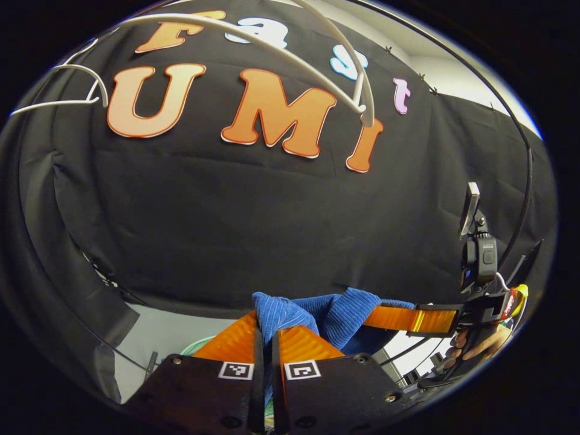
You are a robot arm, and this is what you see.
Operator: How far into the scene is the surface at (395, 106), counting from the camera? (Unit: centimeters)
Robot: 57.6
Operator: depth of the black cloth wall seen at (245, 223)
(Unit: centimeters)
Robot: 60.4
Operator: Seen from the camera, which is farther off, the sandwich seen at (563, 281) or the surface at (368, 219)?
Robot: sandwich not found
